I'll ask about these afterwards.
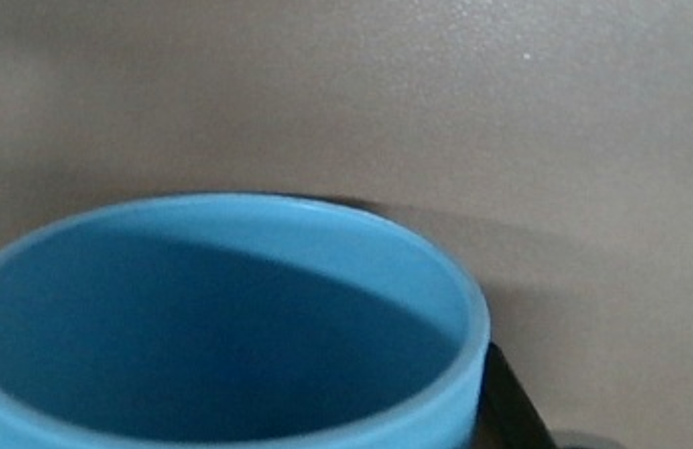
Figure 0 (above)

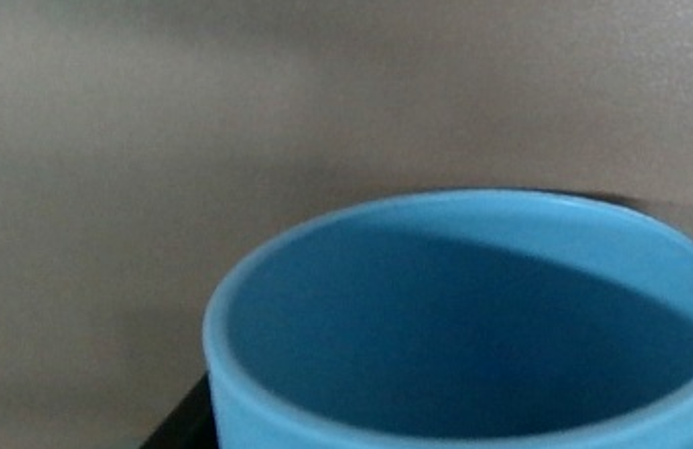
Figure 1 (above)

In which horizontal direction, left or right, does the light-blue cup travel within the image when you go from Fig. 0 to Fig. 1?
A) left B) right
B) right

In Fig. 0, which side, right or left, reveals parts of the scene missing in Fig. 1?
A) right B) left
A) right

